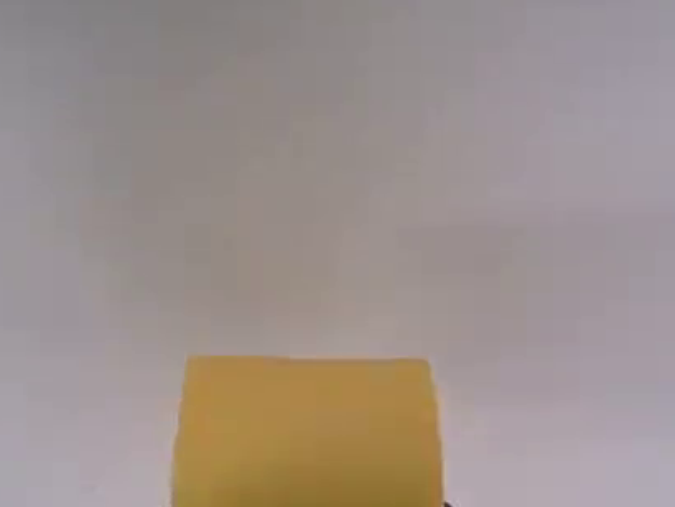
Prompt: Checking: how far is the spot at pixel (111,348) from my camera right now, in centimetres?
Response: 13.1

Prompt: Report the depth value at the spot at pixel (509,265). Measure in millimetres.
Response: 141

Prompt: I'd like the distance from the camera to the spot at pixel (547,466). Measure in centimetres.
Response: 17.2

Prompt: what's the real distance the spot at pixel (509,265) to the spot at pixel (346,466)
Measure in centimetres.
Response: 7.7

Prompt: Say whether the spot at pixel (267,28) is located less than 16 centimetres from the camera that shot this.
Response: yes

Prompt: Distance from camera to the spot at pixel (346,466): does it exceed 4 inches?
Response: no

